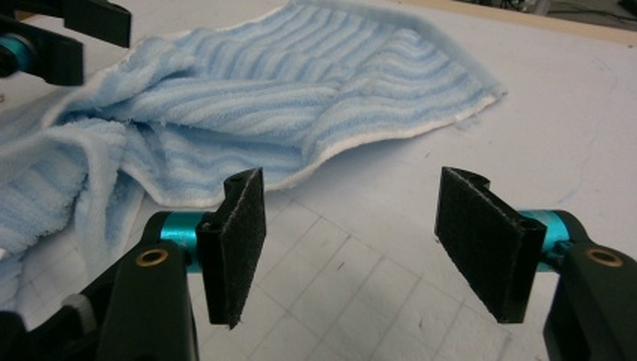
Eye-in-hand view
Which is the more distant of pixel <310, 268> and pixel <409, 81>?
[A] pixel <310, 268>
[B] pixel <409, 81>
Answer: [B]
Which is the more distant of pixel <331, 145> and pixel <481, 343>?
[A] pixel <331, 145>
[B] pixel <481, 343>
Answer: [A]
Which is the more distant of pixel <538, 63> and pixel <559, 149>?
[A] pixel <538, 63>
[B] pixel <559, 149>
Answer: [A]
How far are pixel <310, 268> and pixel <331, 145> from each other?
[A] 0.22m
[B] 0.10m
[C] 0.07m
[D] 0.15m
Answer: [C]
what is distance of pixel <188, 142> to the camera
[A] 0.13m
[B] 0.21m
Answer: [B]
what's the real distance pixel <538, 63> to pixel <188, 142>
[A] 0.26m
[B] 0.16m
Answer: [A]
